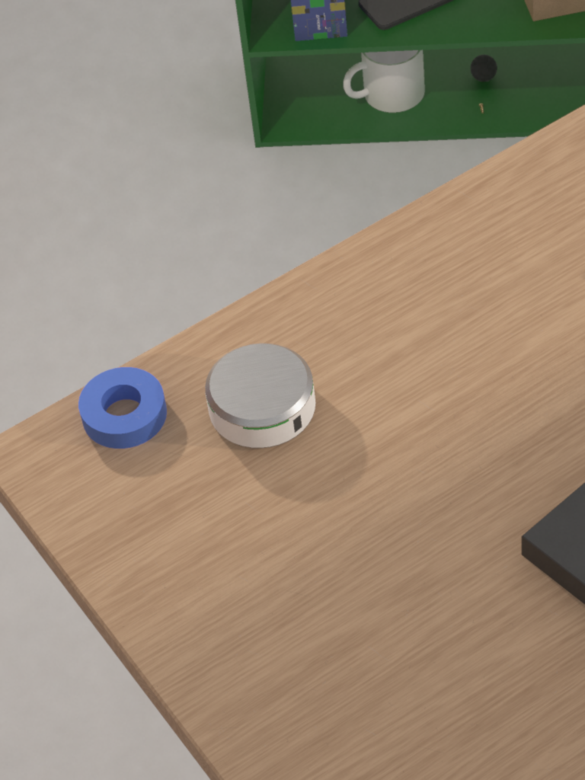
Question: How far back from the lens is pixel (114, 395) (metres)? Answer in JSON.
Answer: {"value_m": 1.71}

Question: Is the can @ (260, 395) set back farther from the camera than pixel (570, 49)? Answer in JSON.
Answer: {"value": false}

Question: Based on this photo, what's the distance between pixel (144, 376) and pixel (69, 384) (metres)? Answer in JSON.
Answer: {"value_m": 1.17}

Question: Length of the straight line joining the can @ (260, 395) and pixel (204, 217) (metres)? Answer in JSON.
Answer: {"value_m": 1.40}

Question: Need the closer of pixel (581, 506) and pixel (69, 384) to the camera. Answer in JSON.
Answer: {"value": "pixel (581, 506)"}

